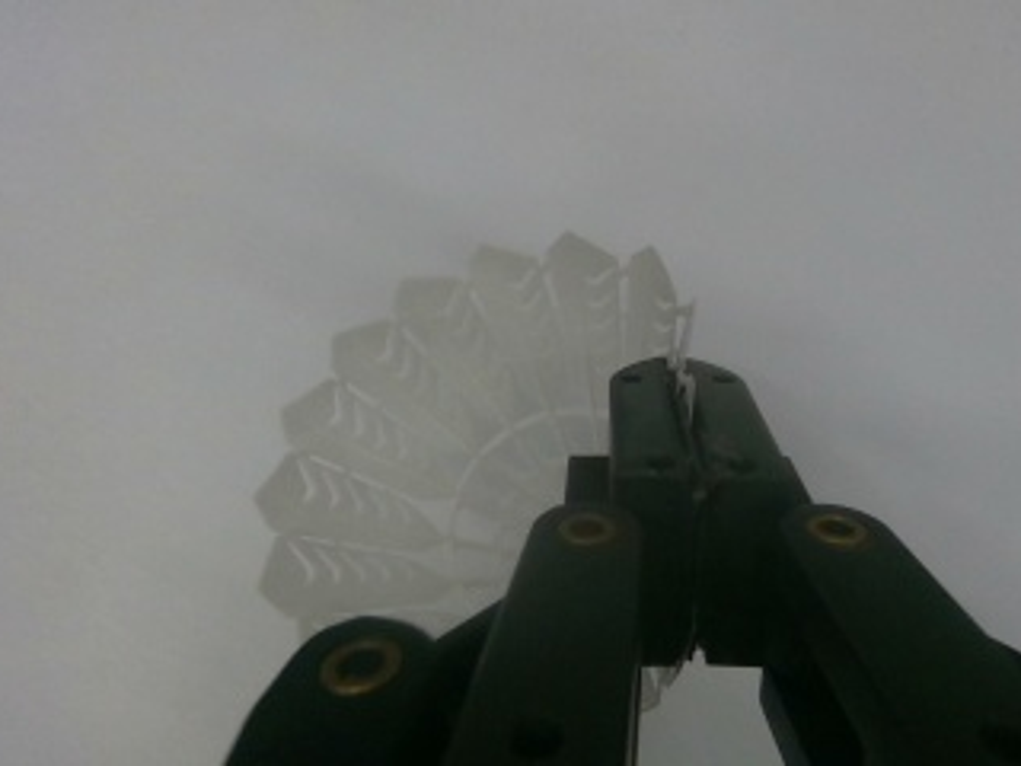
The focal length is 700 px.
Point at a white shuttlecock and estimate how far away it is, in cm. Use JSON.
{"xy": [461, 406], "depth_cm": 16.2}
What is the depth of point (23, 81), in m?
0.206
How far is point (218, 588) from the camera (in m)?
0.164
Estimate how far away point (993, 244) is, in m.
0.221
